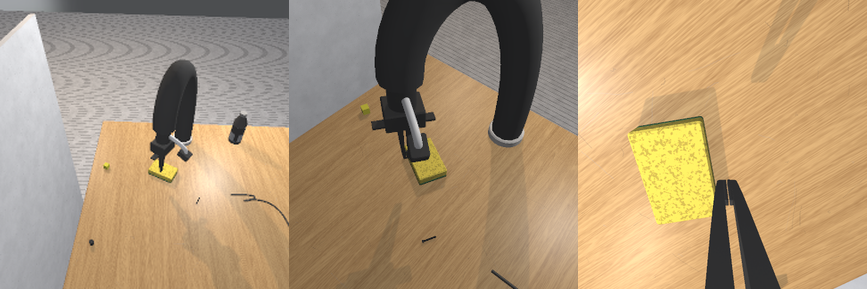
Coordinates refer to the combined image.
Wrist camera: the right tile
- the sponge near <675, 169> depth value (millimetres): 174
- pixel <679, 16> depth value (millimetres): 155
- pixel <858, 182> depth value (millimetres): 224
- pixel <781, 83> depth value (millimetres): 180
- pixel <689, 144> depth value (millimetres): 167
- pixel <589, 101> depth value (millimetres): 172
